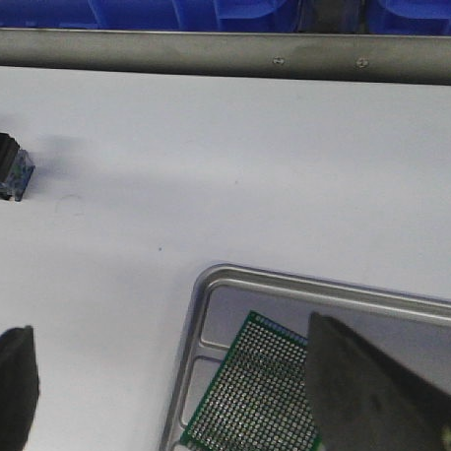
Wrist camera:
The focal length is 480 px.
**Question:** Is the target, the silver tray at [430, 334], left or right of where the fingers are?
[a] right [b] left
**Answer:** a

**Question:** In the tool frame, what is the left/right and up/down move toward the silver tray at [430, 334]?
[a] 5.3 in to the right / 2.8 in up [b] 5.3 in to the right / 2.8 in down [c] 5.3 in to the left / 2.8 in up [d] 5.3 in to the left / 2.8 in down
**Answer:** b

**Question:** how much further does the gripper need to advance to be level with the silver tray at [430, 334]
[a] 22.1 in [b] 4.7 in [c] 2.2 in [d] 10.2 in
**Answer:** b

